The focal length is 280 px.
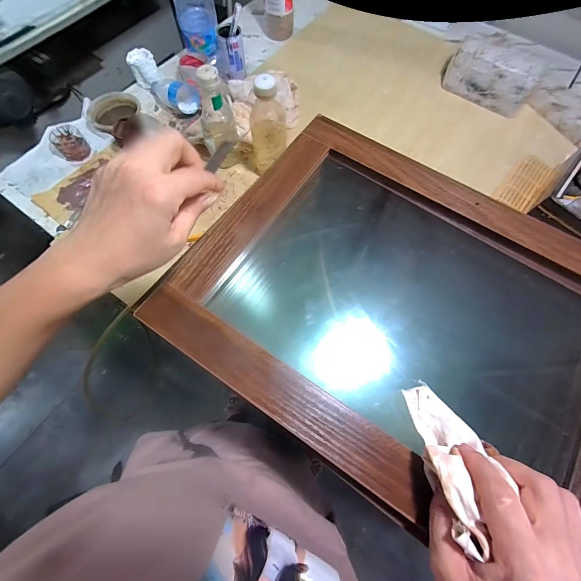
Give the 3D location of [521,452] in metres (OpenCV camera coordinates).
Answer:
(0.256, 0.179, 0.312)

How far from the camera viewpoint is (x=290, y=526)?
265 millimetres

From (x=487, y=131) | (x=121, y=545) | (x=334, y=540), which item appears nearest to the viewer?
(x=121, y=545)

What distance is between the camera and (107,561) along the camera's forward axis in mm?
171

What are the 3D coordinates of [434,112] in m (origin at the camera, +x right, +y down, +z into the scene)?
(0.397, -0.491, 0.775)

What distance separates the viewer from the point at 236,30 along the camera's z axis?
0.721m

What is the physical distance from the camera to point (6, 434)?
4.314 ft

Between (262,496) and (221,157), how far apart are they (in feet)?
1.108

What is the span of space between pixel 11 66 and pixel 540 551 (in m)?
1.501

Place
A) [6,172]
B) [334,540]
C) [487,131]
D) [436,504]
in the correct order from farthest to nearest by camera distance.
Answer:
[487,131]
[6,172]
[334,540]
[436,504]

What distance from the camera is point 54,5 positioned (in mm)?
894

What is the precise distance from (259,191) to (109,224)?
0.176 metres

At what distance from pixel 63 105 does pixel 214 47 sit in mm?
1002

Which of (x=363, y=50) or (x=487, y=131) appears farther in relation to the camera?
(x=363, y=50)

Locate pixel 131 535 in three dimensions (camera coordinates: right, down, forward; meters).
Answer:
(-0.106, 0.164, 0.189)

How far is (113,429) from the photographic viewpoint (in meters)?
1.247

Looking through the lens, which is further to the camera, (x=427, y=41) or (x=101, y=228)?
(x=427, y=41)

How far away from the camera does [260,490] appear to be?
29.6 centimetres

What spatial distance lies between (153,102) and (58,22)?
465mm

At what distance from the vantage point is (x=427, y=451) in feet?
0.720

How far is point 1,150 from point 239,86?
1.246 meters

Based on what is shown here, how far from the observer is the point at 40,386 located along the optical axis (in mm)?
1363

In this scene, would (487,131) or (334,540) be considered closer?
(334,540)
